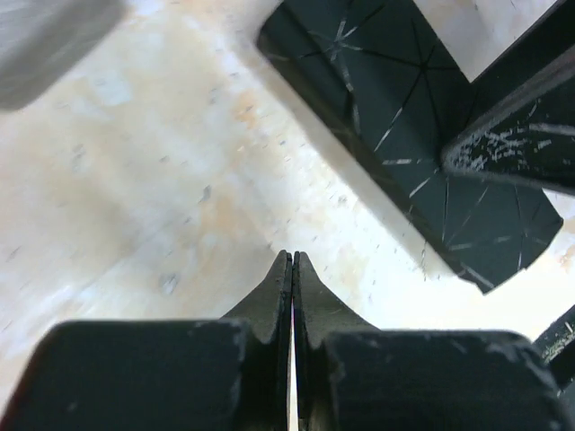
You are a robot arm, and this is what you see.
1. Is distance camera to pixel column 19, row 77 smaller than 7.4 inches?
yes
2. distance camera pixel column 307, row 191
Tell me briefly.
Around 6.6 inches.
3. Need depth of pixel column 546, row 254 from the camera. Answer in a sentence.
Its depth is about 8.2 inches.
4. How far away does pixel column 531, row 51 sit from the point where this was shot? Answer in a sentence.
It's 5.6 inches away.
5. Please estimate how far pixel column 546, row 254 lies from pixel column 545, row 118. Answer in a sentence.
It's about 5.4 inches.
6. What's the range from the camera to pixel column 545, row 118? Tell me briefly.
Approximately 4.3 inches.
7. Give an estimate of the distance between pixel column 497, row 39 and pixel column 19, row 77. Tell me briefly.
Roughly 8.5 inches in a straight line.
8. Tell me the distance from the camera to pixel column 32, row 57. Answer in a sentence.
The camera is 4.5 inches from pixel column 32, row 57.
